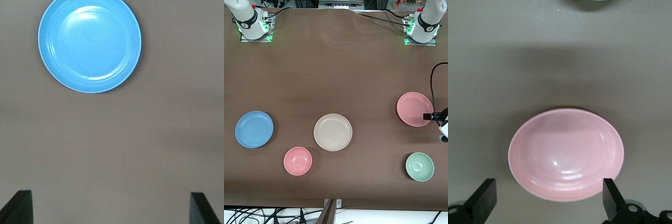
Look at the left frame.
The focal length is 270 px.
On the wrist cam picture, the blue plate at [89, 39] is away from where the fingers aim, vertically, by 13.8 centimetres up.
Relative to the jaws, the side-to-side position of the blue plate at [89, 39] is 6.8 centimetres left.
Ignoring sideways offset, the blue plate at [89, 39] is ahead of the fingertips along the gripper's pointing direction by 38.3 centimetres.
